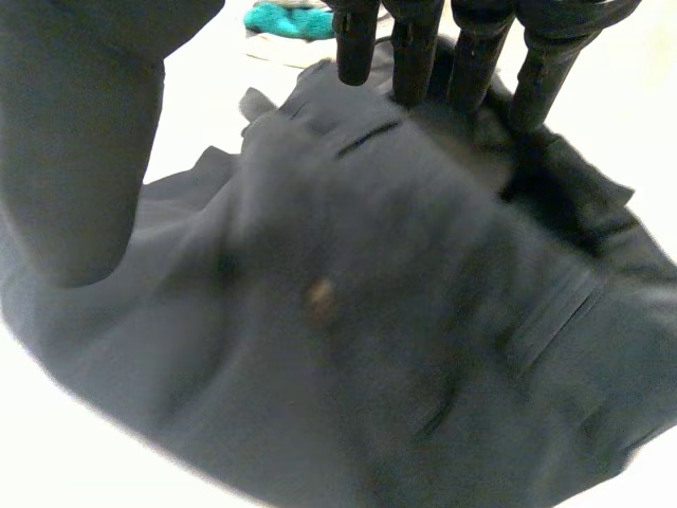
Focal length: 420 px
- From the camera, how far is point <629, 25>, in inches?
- 23.0 inches
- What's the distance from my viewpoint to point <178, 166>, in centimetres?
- 43.6 centimetres
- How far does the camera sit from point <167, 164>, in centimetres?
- 43.6 centimetres
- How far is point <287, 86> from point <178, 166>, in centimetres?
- 18.8 centimetres
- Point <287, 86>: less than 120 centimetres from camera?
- Yep
